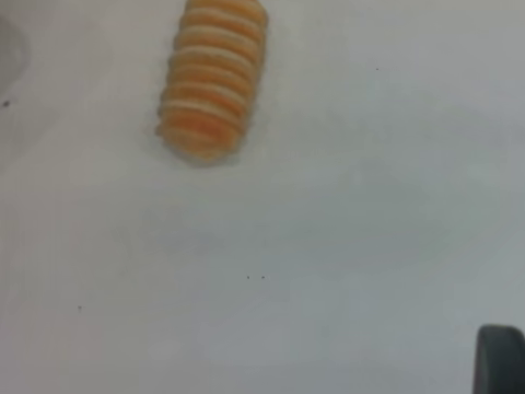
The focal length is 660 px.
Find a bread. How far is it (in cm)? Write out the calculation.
Location: (216, 60)
Edges: (169, 62), (257, 82)
Span in pixels = sqrt((257 - 169)^2 + (82 - 62)^2) = 90 px
Actual span: about 6.2 cm
Distance from the camera = focal length * actual span / span in pixels = 660 * 6.2 / 90 = 45.5 cm
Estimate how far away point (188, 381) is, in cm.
40.6
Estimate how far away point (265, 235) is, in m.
0.449
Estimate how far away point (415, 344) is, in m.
0.422
